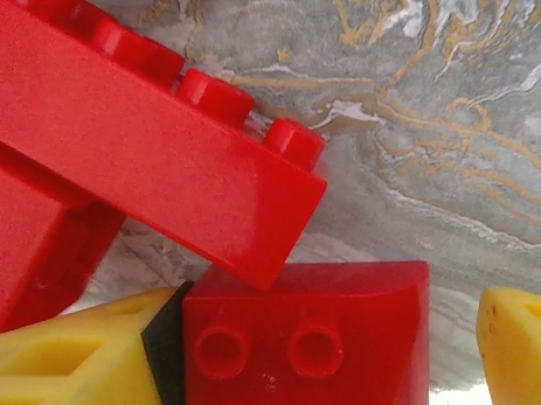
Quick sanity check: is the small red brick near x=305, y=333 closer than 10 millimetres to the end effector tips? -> no
